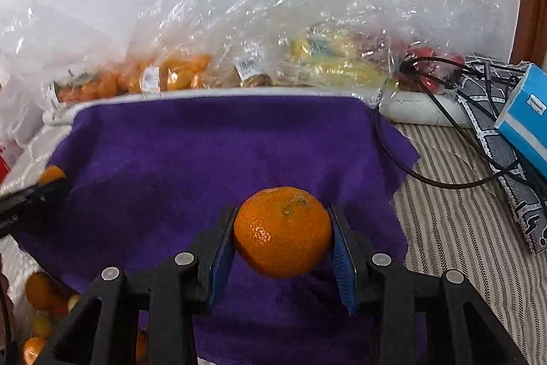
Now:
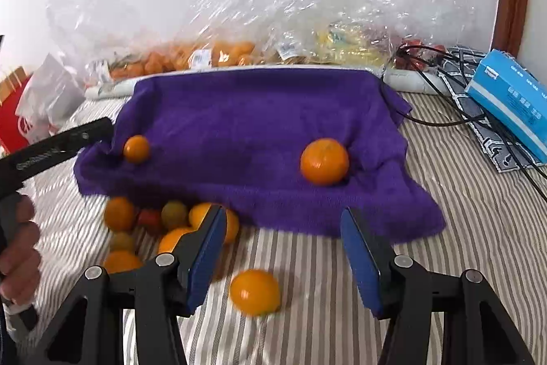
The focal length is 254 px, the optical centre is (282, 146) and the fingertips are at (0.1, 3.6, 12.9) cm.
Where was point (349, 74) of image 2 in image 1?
[328, 103]
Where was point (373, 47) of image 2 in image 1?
[364, 62]
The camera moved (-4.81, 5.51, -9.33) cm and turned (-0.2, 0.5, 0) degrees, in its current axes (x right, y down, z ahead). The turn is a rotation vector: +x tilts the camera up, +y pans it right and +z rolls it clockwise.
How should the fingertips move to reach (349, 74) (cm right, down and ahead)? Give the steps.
Same point in image 1: (328, 103)
Lens distortion: too large to triangulate
Depth ≈ 31.5 cm
Right of the camera ≈ 8.7 cm
Down from the camera ≈ -9.5 cm
Offset = (right, down, depth) − fingertips = (8.7, -9.5, 31.5) − (0.1, 3.6, 12.9) = (8.6, -13.1, 18.6) cm
If I closed now, would that point be between the fingertips? no
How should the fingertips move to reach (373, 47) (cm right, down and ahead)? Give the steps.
Same point in image 1: (364, 62)
Lens distortion: too large to triangulate
Depth ≈ 30.0 cm
Right of the camera ≈ 11.8 cm
Down from the camera ≈ -13.1 cm
Offset = (right, down, depth) − fingertips = (11.8, -13.1, 30.0) − (0.1, 3.6, 12.9) = (11.7, -16.7, 17.1) cm
If I closed now, would that point be between the fingertips? no
